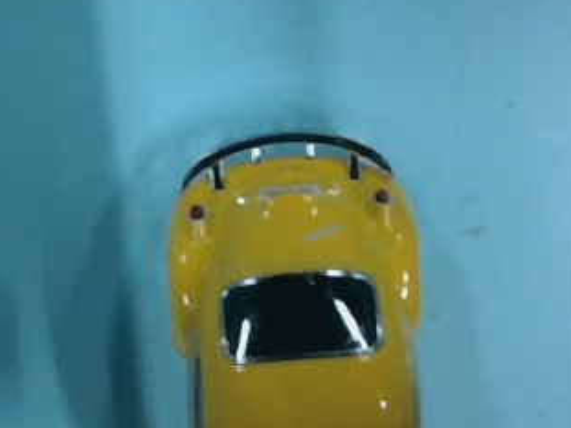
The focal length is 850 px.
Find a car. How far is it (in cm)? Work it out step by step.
Location: (292, 237)
Opposite edges: (189, 382), (415, 375)
Apparent size = sqrt((415 - 189)^2 + (382 - 375)^2) = 226 px
True size: about 3.9 cm
Distance = focal length * true size / apparent size = 850 * 3.9 / 226 = 14.7 cm
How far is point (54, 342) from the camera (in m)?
0.182
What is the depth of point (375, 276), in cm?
14.6
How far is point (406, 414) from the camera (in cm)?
14.4
